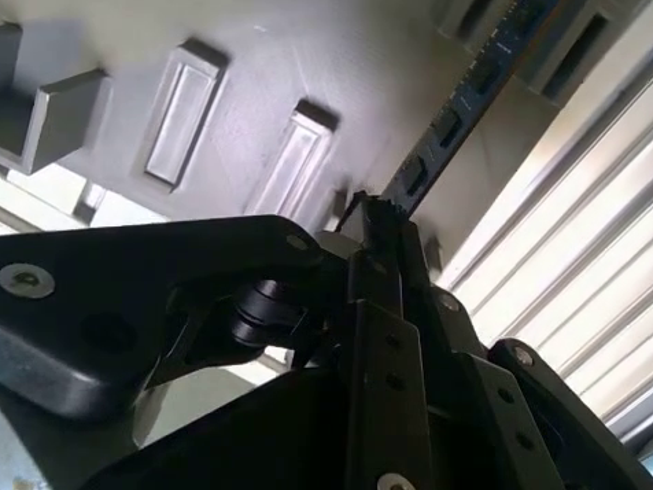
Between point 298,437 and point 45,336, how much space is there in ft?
0.11

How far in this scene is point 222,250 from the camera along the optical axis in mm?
98

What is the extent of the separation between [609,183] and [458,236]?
6.7 cm

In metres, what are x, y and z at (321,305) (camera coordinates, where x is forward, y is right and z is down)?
(0.111, -0.001, 0.012)

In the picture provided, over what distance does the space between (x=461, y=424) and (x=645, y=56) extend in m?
0.18

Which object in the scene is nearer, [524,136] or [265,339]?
[265,339]

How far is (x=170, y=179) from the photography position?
22.9cm

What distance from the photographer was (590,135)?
8.39 inches

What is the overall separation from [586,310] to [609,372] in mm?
42

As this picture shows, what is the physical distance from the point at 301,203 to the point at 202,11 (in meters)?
0.08

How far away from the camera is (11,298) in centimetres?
7.1

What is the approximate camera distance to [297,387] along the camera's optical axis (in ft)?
0.27

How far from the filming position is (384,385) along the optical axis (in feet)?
0.26

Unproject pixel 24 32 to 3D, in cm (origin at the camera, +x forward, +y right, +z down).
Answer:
(21.5, -11.5, -8.1)

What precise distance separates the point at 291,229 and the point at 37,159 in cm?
13.0

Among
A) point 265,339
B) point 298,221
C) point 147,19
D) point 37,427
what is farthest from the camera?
point 298,221

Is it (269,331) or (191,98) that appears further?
(191,98)

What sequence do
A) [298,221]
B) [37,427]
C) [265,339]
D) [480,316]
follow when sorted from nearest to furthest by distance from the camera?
[37,427] → [265,339] → [298,221] → [480,316]

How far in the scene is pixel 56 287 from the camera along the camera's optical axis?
0.07 meters

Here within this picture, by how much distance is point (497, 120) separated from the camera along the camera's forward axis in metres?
0.21

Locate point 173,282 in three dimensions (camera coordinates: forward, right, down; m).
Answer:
(0.086, -0.024, 0.006)

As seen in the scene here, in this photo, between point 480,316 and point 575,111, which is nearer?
point 575,111

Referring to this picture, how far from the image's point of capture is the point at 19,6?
0.691 feet
